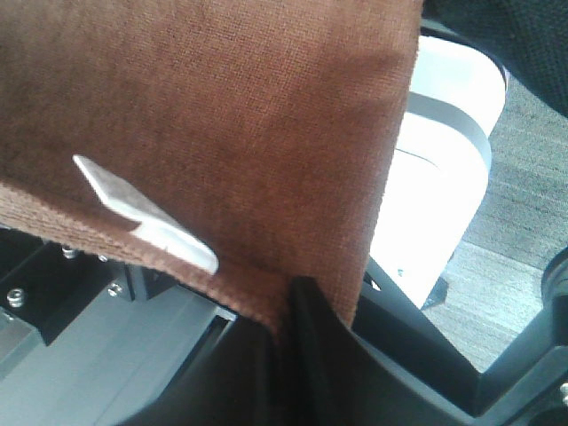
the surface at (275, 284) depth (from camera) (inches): 4.4
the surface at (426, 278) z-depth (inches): 19.4
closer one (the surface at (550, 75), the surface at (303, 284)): surface at (303, 284)
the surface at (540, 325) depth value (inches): 7.6
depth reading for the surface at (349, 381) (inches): 2.8
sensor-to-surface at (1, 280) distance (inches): 10.4
